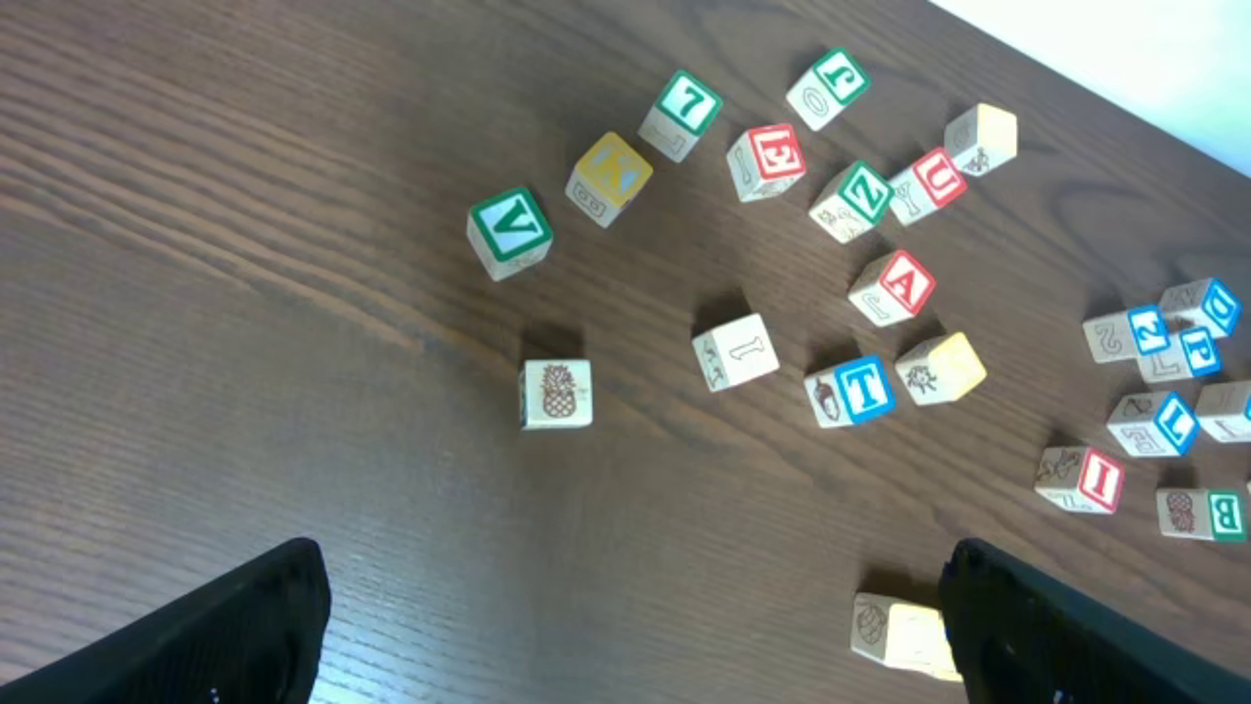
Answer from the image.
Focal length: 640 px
In pixel coordinates, is x of the yellow-faced cube at pixel (610, 176) minus x of the red-faced cube at pixel (892, 290) positive or negative? Answer: negative
If I want to set a napkin beside the red-faced cube at pixel (892, 290) on the side away from the yellow-faced cube at pixel (610, 176), which side of the red-faced cube at pixel (892, 290) is that in the image, right or left? Answer: right
